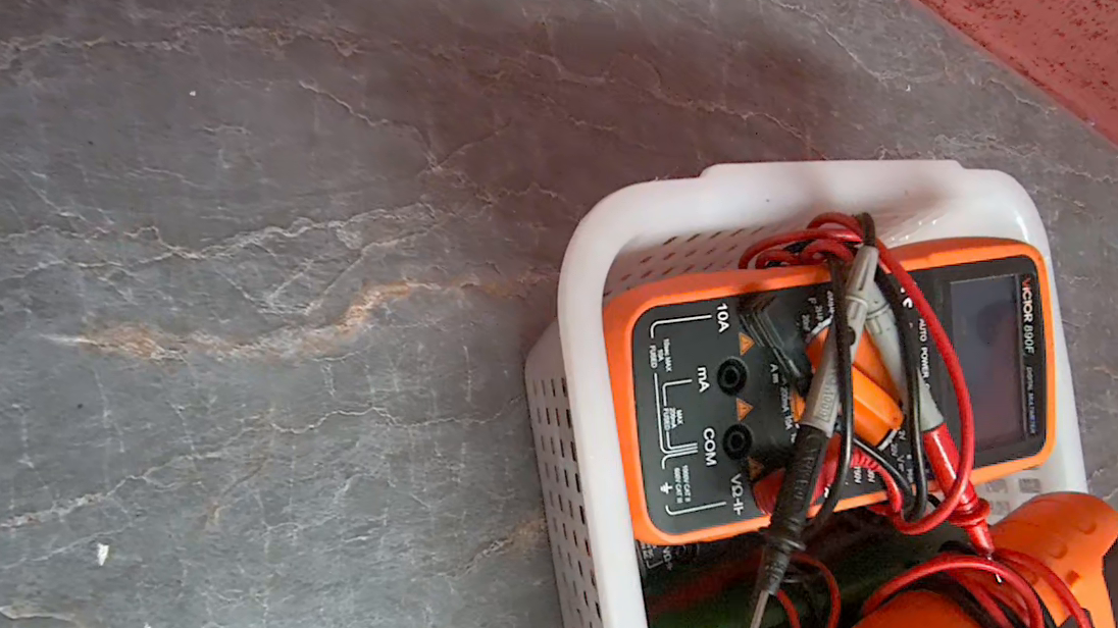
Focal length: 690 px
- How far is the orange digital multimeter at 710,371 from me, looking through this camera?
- Estimated at 207 millimetres.
